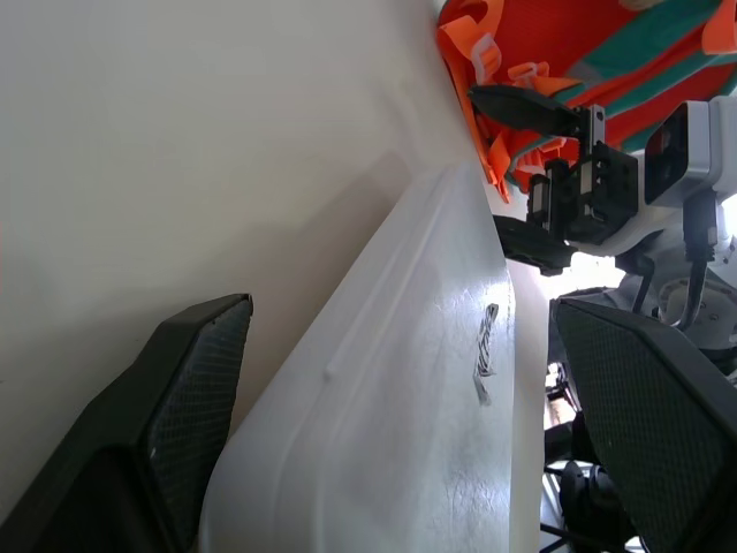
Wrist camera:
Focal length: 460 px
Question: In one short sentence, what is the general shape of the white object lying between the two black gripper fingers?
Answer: It is a box-like shape with rounded corners.

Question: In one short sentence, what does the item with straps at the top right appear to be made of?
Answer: It appears to be made of fabric.

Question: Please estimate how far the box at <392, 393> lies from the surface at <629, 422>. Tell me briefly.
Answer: Best guess: 41 mm.

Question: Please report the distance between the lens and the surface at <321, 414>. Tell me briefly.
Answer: 74 mm.

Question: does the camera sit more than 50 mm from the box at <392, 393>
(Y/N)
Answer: Y.

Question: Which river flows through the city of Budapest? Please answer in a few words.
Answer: The Danube River

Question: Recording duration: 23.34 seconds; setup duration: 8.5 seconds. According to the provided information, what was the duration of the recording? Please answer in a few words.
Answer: 23.34 seconds

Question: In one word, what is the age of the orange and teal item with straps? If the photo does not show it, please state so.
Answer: Unknown.

